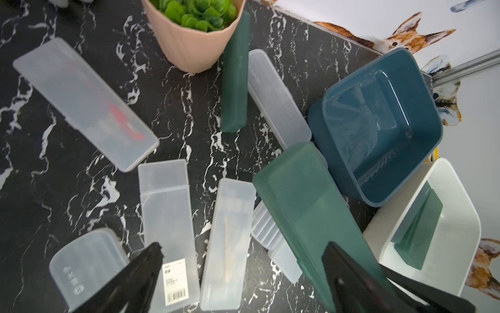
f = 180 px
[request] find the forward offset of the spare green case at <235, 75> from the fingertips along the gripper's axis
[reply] 24.4 centimetres
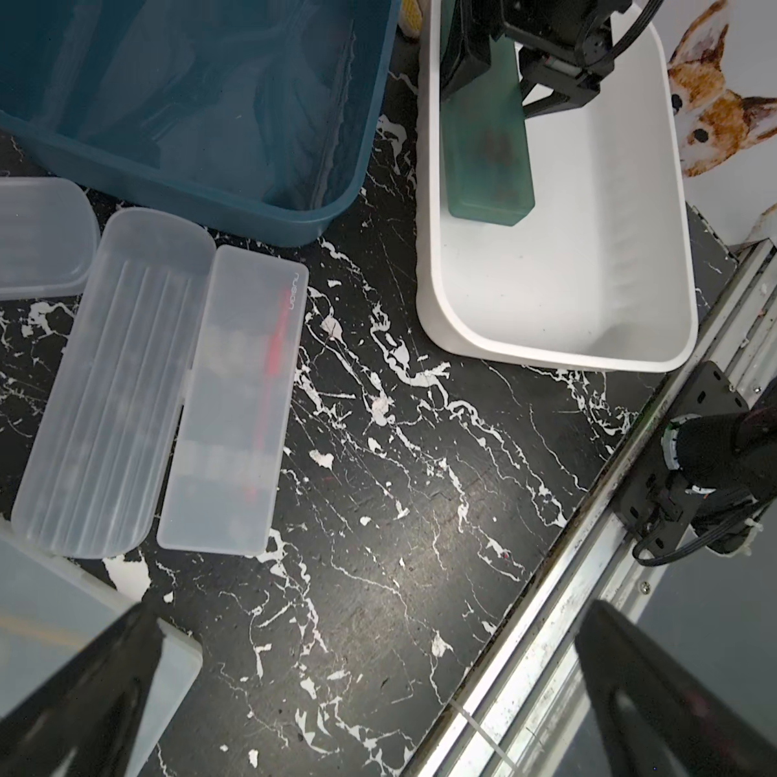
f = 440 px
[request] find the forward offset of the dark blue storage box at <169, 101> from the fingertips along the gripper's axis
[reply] 33.1 centimetres
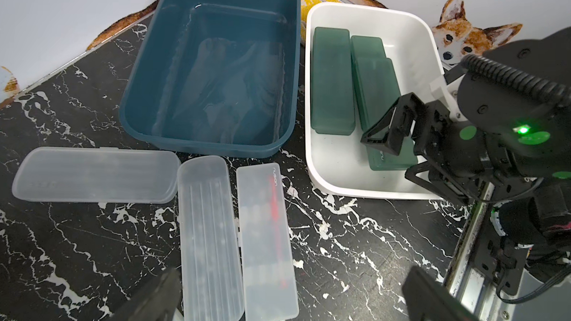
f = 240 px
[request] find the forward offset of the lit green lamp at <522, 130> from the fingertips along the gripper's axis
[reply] 6.7 centimetres
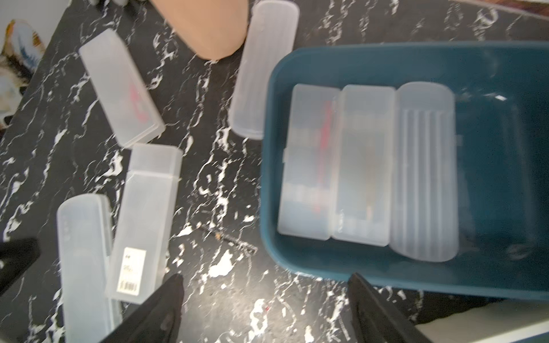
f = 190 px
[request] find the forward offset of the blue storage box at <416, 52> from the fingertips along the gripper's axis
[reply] 20.5 centimetres
